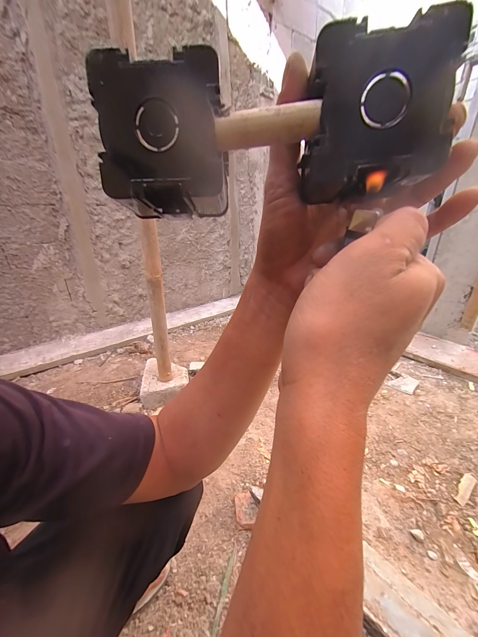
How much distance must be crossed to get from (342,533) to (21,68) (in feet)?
6.378

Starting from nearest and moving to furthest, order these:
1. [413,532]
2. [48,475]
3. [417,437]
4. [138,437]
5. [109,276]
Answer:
[48,475] < [138,437] < [413,532] < [417,437] < [109,276]

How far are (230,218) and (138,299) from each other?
3.184 ft

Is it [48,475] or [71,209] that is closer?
[48,475]

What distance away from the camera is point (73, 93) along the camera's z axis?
1.348 metres

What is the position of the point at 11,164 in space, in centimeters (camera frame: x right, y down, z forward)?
(-115.6, -76.8, 129.9)

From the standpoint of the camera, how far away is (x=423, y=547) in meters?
0.538

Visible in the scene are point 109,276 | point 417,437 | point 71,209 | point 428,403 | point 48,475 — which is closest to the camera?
point 48,475

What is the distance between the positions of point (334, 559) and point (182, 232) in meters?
1.933

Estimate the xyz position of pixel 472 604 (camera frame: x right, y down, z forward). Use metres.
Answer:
(0.459, 0.567, 0.453)

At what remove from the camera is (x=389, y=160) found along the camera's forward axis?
136 mm

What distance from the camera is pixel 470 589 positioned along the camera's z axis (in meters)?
0.475

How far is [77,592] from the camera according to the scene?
243 mm

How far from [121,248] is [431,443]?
1845 mm

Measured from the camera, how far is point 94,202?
1469mm

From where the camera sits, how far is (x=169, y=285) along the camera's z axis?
6.288 feet

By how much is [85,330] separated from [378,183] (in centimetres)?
185.5

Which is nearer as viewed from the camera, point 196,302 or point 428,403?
point 428,403

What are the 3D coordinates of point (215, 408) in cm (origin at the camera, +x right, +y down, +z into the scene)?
(-2.5, 9.2, 24.2)

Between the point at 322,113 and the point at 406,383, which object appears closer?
the point at 322,113

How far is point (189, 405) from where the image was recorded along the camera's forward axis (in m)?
0.258

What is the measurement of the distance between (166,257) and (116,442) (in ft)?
5.825

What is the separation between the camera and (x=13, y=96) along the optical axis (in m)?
1.245
